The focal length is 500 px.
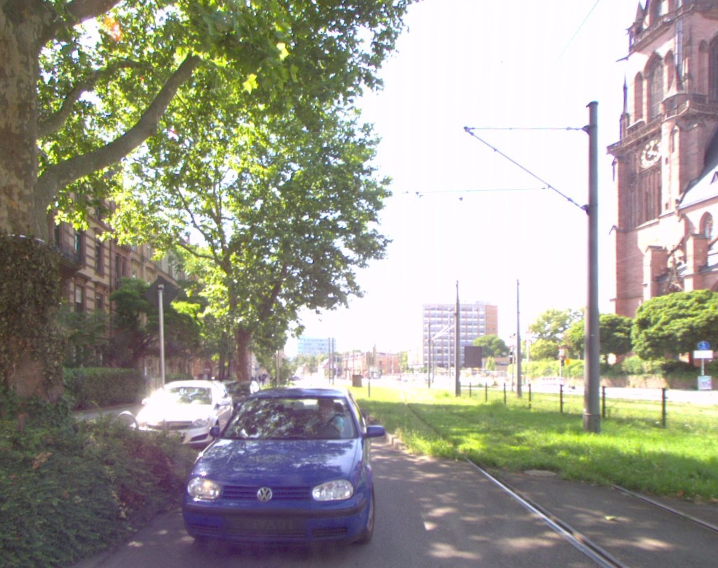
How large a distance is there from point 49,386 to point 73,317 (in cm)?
2211

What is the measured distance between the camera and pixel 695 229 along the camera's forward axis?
63.3m

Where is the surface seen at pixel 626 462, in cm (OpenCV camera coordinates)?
(444, 303, 850)

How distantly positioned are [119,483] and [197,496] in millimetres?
1735

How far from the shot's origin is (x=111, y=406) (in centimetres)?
2200

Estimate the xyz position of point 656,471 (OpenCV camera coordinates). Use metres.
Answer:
(4.27, 2.73, 7.35)

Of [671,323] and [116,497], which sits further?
[671,323]

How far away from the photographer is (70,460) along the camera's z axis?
5099 millimetres

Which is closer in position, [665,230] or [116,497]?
[116,497]

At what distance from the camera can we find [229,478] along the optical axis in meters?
4.07

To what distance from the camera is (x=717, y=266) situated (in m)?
56.0

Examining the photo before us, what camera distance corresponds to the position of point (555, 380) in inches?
2459

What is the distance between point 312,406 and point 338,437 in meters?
0.51

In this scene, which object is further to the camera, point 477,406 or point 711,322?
point 711,322

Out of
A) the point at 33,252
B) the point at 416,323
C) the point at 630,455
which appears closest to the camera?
the point at 33,252

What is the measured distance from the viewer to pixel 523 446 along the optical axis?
35.4 ft

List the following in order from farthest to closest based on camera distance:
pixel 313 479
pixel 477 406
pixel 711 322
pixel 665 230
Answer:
pixel 665 230, pixel 711 322, pixel 477 406, pixel 313 479

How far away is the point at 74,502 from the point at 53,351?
7.51 ft

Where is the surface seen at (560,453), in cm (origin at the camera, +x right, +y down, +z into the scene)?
(372, 317, 937)

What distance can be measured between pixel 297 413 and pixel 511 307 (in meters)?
30.4

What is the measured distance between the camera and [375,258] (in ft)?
79.1

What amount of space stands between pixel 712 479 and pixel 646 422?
9517mm

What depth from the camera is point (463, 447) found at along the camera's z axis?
10.4m
